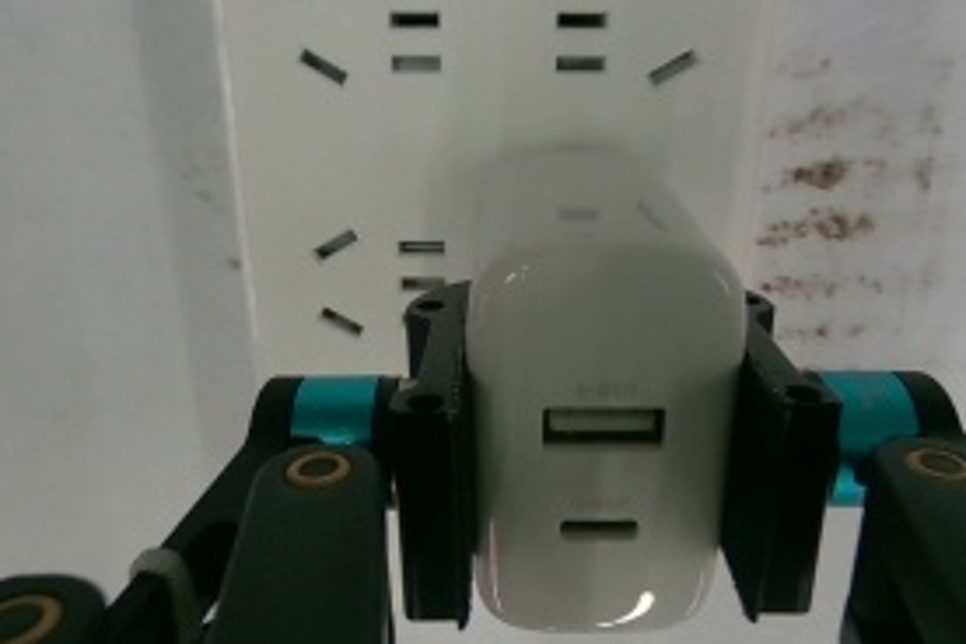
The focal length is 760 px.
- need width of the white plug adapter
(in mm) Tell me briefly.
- Probably around 29 mm.
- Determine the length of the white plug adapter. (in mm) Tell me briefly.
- Approximately 68 mm.
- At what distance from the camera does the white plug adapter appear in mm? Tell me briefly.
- About 79 mm from the camera.
